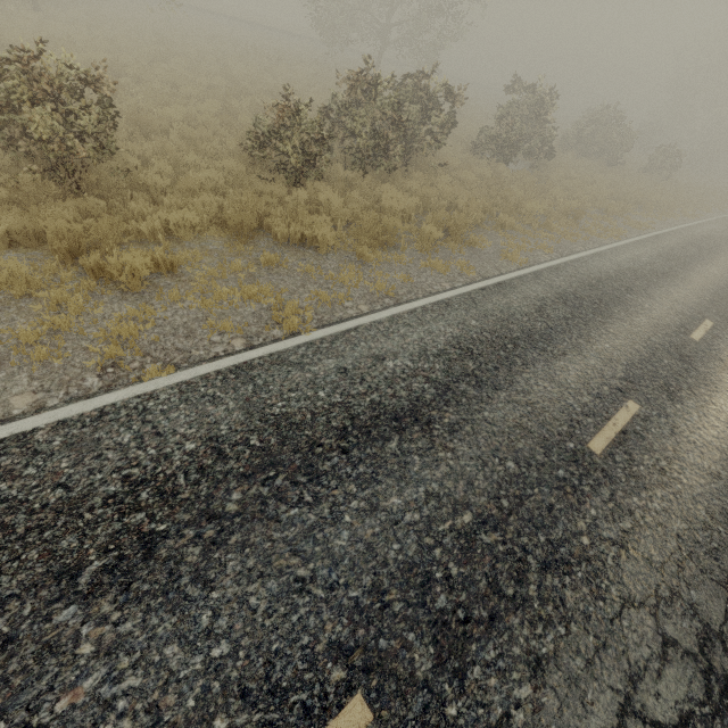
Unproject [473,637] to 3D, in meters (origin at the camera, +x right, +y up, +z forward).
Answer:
(0.91, -2.27, 3.03)

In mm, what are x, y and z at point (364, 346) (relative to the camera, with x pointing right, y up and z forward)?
(9, 267, 5512)

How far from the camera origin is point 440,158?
14.6 metres

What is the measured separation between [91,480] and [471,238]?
31.3 feet

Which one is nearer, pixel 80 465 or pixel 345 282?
pixel 80 465

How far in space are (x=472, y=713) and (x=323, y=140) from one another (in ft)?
35.1

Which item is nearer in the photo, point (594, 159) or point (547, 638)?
point (547, 638)

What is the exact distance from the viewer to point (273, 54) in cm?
2592

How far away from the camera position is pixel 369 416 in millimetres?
4488

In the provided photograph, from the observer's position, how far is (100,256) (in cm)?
589

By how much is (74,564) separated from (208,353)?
271cm

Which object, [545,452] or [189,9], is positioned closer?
[545,452]

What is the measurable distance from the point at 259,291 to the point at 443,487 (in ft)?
13.9

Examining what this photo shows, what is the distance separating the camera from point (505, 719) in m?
2.70

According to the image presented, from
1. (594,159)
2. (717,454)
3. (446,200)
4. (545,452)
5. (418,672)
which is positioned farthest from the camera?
(594,159)

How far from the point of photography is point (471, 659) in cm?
291

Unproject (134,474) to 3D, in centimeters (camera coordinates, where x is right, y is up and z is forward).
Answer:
(-212, -103, 337)

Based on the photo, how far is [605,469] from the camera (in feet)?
15.6

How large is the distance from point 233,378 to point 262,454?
46.3 inches

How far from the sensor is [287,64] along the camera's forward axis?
23.8 meters

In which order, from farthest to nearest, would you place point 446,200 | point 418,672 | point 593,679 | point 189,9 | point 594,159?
point 189,9
point 594,159
point 446,200
point 593,679
point 418,672

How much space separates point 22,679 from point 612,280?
12.5 meters

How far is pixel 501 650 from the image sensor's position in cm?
301
